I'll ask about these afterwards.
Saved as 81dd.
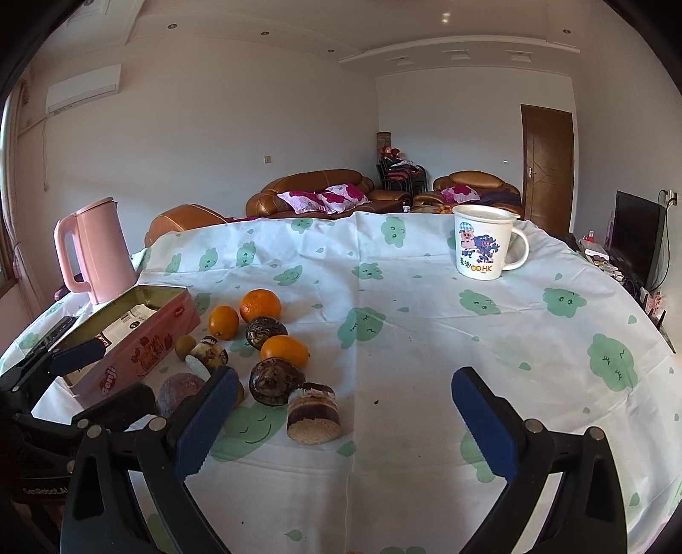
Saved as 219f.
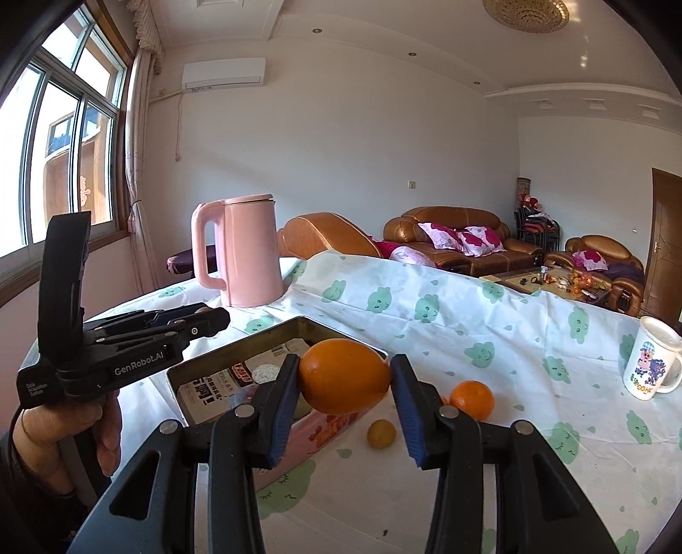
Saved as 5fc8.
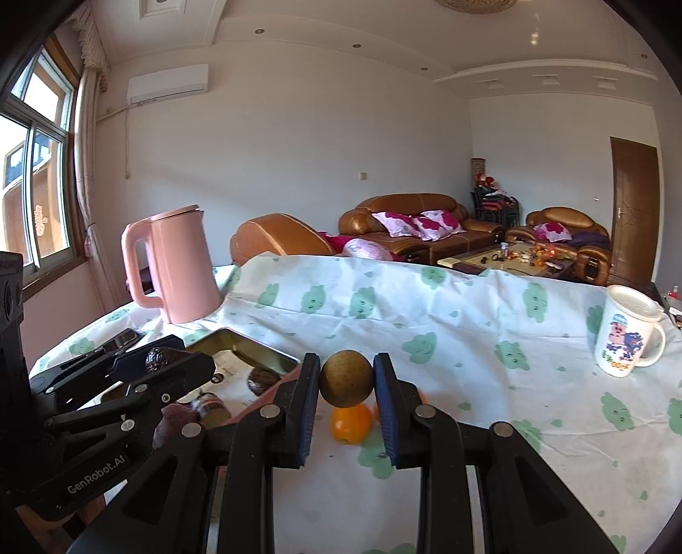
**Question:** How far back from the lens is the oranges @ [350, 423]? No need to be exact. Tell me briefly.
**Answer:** Around 0.2 meters.

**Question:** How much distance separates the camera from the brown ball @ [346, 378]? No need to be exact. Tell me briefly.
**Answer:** About 0.1 meters.

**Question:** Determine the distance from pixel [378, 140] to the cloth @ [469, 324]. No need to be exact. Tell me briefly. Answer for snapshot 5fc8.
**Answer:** Roughly 3.2 meters.

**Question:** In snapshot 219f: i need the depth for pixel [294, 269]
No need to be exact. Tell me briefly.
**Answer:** 0.6 meters from the camera.

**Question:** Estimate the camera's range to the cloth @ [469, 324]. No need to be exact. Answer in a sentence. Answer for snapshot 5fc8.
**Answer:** Its depth is about 0.4 meters.

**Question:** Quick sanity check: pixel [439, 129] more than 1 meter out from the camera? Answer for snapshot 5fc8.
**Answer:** yes

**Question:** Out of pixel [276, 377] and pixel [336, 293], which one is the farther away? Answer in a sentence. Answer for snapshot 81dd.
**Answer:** That would be pixel [336, 293].

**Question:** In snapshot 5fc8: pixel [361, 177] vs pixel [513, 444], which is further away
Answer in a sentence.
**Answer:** The farther one is pixel [361, 177].

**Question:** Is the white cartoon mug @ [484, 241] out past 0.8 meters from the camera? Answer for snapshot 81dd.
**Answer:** no

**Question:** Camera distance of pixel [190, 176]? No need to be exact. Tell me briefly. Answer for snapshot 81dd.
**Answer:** Depth: 2.1 meters.

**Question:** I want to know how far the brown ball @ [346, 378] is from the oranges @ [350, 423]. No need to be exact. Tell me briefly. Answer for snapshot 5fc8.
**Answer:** Approximately 0.1 meters.

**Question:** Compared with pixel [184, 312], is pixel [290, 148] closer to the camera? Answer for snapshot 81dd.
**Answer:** no

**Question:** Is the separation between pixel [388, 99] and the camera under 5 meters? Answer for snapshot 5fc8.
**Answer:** yes

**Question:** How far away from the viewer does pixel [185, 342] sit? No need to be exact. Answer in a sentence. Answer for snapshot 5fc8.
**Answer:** The depth is 0.4 meters.

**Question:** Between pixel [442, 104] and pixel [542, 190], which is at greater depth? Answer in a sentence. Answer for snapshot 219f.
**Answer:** I think pixel [542, 190].

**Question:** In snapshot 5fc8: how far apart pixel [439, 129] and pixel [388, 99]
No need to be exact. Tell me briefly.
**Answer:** About 1.1 meters, straight-line.

